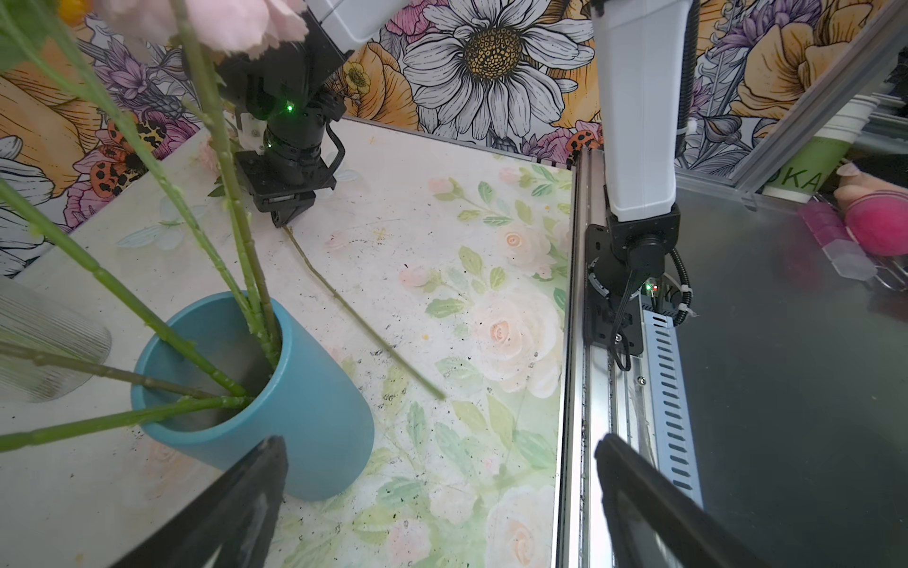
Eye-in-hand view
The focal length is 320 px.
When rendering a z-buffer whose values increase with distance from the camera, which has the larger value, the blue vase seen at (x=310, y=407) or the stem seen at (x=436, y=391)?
the stem
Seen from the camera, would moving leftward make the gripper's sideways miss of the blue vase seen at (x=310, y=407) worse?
no
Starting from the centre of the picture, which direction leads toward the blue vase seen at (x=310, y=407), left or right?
left
